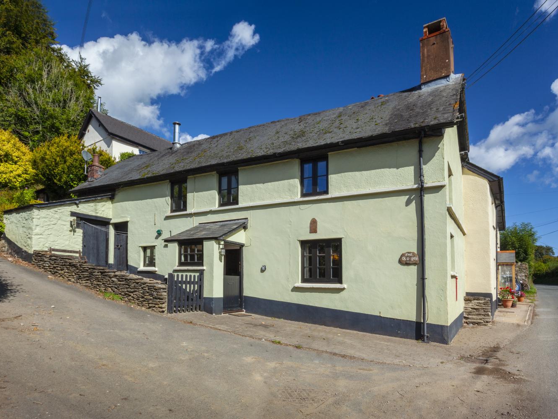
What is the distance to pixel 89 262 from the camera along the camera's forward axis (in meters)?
17.6

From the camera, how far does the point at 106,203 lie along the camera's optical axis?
18.5 meters

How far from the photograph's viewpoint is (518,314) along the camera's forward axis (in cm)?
1685

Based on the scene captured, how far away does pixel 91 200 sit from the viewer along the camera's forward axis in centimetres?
1793

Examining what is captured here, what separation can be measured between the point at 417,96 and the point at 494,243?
10.3 m

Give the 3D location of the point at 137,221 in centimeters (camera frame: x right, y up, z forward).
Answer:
(-648, -55, 1742)

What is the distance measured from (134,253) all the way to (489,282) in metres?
15.1

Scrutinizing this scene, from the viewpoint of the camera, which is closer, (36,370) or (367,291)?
(36,370)

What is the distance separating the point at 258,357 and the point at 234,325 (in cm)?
324

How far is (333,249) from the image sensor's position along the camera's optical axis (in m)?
12.2

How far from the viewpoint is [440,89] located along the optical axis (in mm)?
13062

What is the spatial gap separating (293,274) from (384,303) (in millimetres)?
3084

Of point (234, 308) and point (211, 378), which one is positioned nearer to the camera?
point (211, 378)

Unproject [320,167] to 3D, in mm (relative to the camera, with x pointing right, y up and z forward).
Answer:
(1409, 1409, 13010)

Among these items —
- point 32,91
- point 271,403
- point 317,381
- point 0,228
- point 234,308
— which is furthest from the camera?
point 32,91

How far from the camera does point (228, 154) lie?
15359 millimetres

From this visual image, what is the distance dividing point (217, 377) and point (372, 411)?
2.67 meters

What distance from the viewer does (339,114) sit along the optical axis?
14741 millimetres

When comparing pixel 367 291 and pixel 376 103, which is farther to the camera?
pixel 376 103

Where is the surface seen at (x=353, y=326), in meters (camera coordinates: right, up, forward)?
(2.22, -3.46, 11.45)

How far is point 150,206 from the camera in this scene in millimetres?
17050

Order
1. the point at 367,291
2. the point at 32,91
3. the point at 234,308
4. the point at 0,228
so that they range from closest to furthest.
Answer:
the point at 367,291 < the point at 234,308 < the point at 0,228 < the point at 32,91

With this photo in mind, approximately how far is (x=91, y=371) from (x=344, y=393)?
429 centimetres
